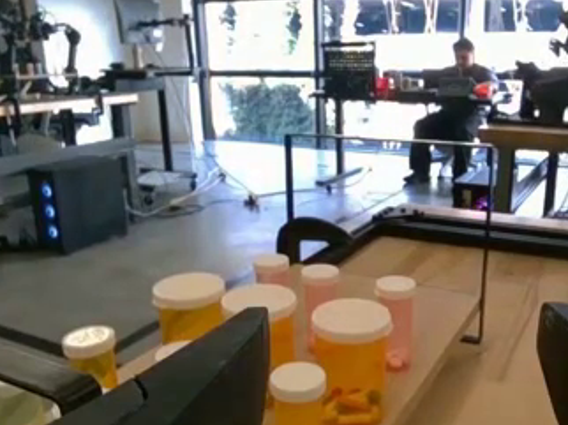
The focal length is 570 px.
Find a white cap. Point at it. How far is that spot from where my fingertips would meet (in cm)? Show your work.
Where the fingertips would meet: at (404, 331), depth ~ 11.0 cm
White cap: at (351, 321), depth ~ 32.5 cm
Ahead = object depth - fingertip depth = 32.5 - 11.0 = 21.5 cm
Right of the fingertips ~ -1.0 cm
Down from the fingertips ~ 3.2 cm
Straight-line distance = sqrt(ahead**2 + right**2 + down**2) = sqrt(21.5**2 + (-1.0)**2 + 3.2**2) = 21.8 cm
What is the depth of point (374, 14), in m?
3.967
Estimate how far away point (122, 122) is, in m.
3.684
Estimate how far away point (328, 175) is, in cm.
427.7
